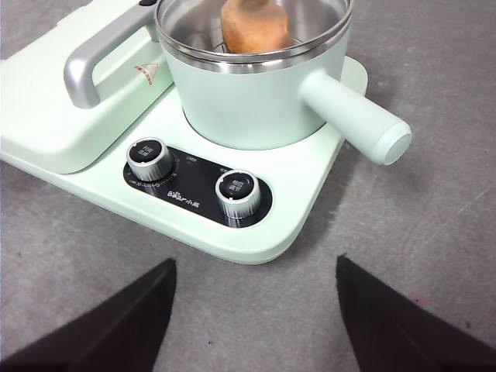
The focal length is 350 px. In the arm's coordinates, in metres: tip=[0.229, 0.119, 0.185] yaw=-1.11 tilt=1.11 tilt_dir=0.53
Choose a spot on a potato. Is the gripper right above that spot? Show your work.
Potato: pixel (255, 26)
Spot straight below the gripper: below the image
Error right in the image ≈ -0.003 m
Error up in the image ≈ 0.219 m
Image right, in the arm's axes = (cos(yaw), sin(yaw)) = (cos(-1.11), sin(-1.11)) = (0.445, -0.896)
Image up, in the arm's axes = (-sin(yaw), cos(yaw)) = (0.896, 0.445)
Move = error right × image right + error up × image up = -0.003 × (0.445, -0.896) + 0.219 × (0.896, 0.445) = (0.195, 0.100) m
New position = tip + move = (0.229, 0.119) + (0.195, 0.100) = (0.424, 0.219) m
Length of the move = √(0.195² + 0.100²) = 0.219 m
Lined up (within 0.02 m)? 0.219 ≥ 0.02, so no
